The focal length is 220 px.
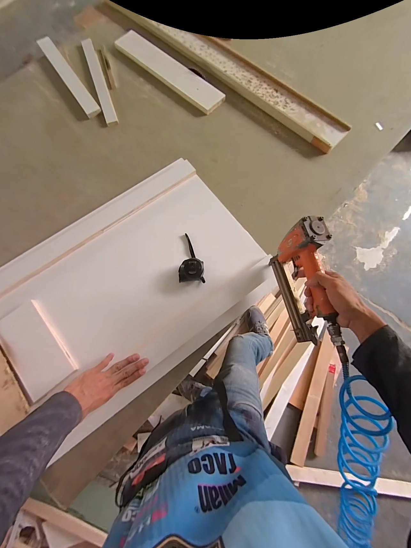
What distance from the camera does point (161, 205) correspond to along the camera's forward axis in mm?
646

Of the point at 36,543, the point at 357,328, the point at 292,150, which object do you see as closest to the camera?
the point at 357,328

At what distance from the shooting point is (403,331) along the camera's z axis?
1259mm

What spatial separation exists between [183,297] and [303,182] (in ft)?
1.671

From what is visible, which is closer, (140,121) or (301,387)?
(140,121)

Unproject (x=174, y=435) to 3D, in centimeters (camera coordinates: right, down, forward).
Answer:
(-6.4, 33.3, 45.0)

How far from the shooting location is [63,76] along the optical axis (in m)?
0.770

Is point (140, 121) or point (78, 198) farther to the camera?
point (140, 121)

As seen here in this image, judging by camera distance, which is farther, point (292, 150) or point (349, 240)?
point (349, 240)

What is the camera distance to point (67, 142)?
71.0 centimetres

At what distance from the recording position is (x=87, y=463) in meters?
0.493

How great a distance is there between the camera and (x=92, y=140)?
0.716 metres

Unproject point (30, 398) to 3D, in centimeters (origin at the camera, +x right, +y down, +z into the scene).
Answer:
(-40.6, 28.8, 50.8)

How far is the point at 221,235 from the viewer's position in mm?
624

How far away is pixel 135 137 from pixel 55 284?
0.527m

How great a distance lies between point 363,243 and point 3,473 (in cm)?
180.4

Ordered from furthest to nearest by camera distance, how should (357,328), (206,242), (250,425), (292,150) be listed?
(292,150)
(206,242)
(250,425)
(357,328)

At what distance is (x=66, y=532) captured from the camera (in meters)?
0.998

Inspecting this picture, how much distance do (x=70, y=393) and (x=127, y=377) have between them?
0.372 ft

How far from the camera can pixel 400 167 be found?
5.235ft

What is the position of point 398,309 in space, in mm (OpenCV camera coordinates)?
(1138, 206, 1291)

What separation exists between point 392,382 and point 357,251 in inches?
52.83

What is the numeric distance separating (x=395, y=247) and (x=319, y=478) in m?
1.409
